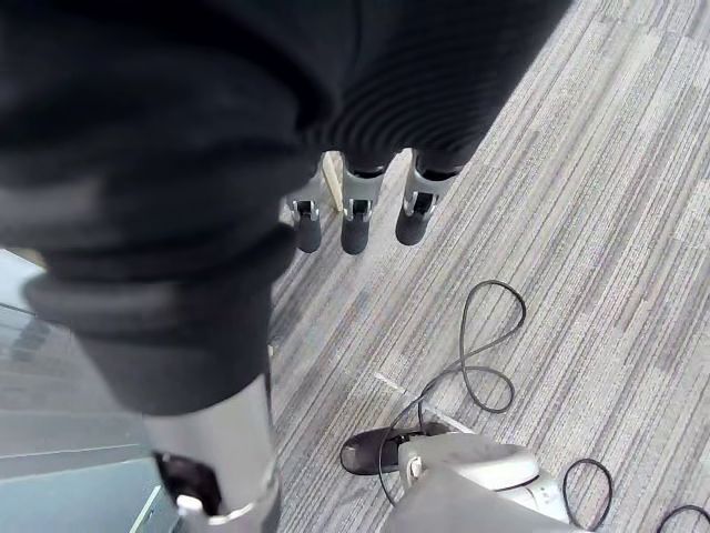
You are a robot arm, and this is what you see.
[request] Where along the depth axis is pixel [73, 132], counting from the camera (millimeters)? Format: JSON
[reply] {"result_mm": 38}
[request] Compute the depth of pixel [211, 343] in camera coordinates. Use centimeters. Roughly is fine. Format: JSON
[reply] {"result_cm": 6}
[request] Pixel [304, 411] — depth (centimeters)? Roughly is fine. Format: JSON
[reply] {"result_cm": 62}
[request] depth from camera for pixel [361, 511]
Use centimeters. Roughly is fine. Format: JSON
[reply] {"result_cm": 55}
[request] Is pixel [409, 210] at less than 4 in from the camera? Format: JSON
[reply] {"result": false}
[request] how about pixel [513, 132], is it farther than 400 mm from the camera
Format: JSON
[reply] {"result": true}
